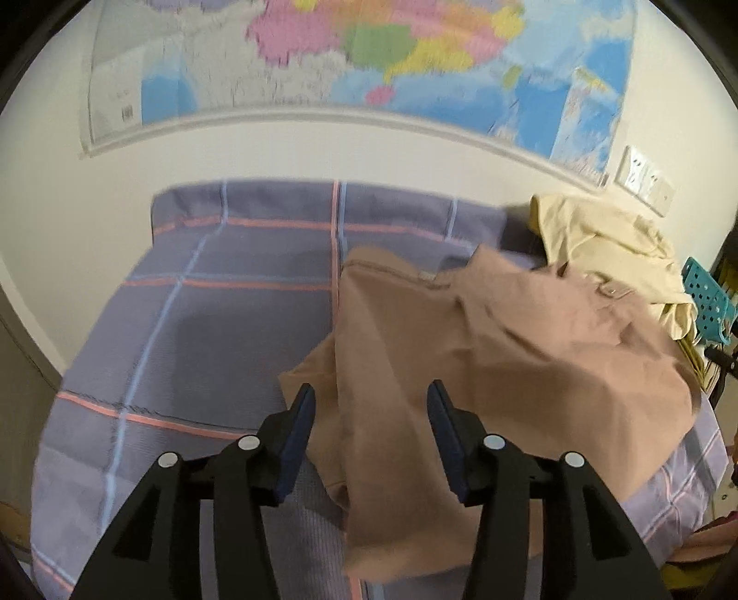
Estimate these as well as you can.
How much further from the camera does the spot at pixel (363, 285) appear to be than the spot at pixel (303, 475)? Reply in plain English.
Roughly 6.3 cm farther from the camera.
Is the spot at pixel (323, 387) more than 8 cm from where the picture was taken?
Yep
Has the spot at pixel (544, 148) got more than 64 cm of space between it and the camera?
Nope
